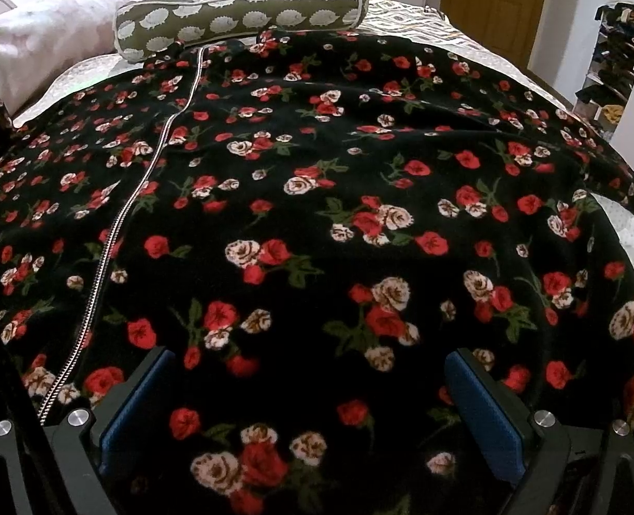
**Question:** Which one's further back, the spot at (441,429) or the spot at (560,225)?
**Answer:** That would be the spot at (560,225).

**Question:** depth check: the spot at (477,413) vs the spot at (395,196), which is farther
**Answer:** I think the spot at (395,196).

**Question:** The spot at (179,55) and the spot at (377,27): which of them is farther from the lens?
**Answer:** My answer is the spot at (377,27).

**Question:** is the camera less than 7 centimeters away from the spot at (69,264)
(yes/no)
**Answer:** no

